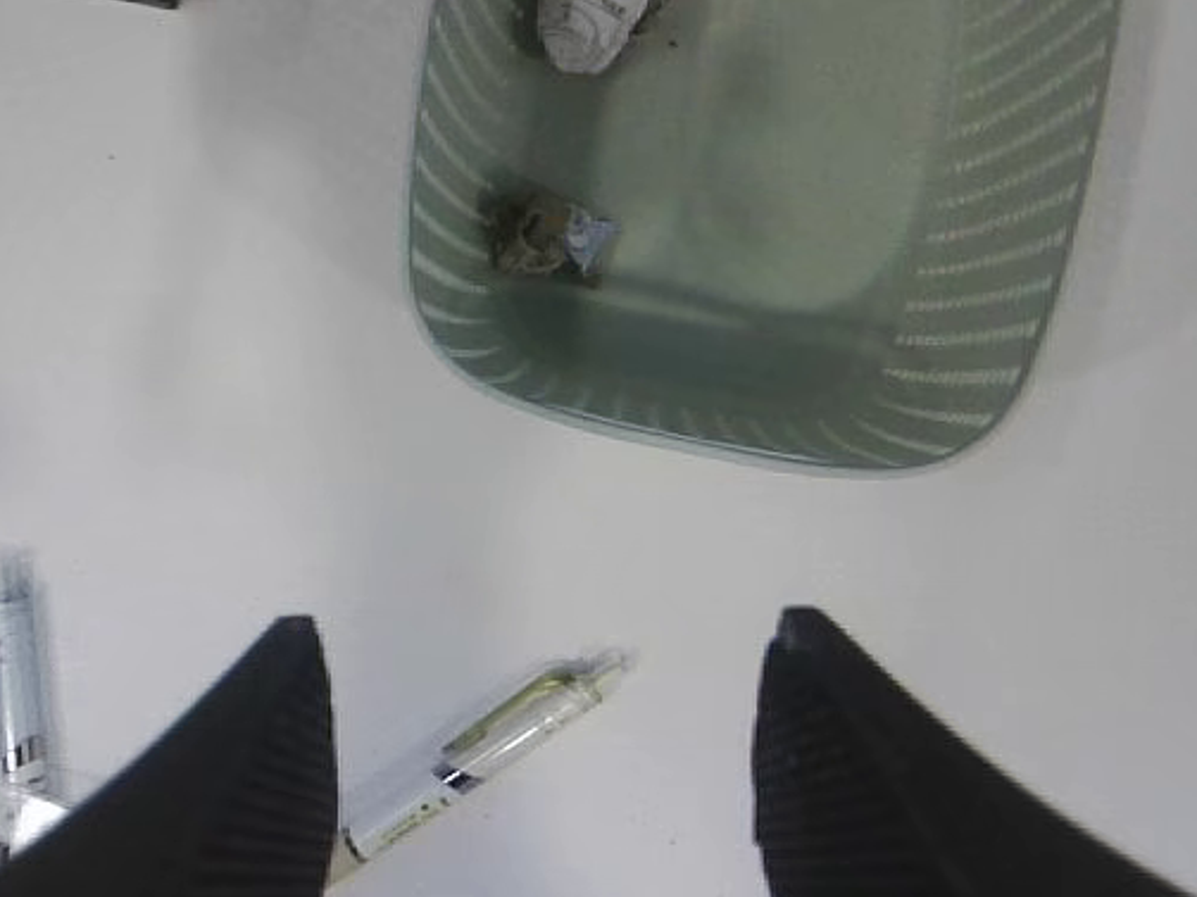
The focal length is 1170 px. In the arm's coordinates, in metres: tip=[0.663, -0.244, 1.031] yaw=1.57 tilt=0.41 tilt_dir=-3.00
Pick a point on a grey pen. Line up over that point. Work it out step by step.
Grey pen: at (8, 624)
Going straight down, the gripper lands at: (569, 467)
Gap right in the image ≈ -0.167 m
Gap up in the image ≈ -0.046 m
Image right, in the arm's axes = (cos(yaw), sin(yaw)) = (cos(1.57), sin(1.57)) = (0.001, 1.000)
Image up, in the arm's axes = (-sin(yaw), cos(yaw)) = (-1.000, 0.001)
Move = gap right × image right + gap up × image up = -0.167 × (0.001, 1.000) + (-0.046) × (-1.000, 0.001) = (0.046, -0.167) m
Goal = tip + move = (0.663, -0.244) + (0.046, -0.167) = (0.709, -0.411) m
Length of the move = √(0.046² + (-0.167)²) = 0.173 m
Lined up before the move (within 0.02 m)? 0.173 ≥ 0.02, so no
